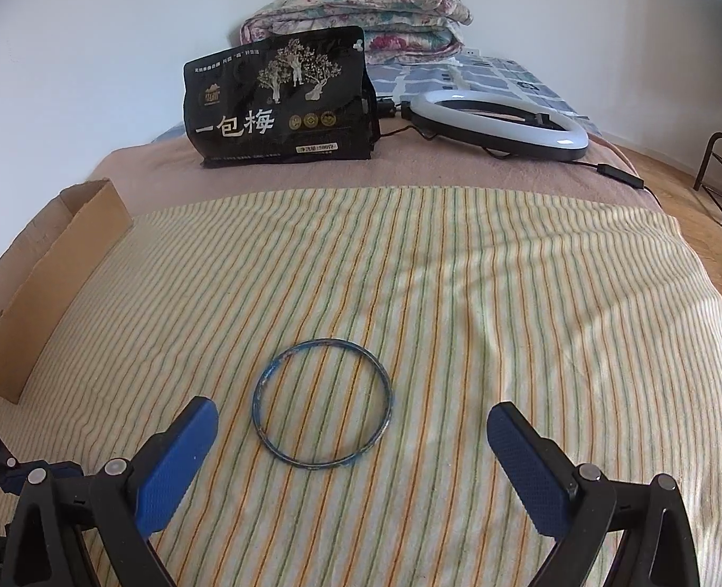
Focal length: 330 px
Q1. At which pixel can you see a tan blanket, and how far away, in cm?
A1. [453, 170], 30 centimetres

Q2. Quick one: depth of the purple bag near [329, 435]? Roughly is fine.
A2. The camera can't see the purple bag from here.

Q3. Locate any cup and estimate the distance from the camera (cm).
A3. This photo doesn't show any cup.

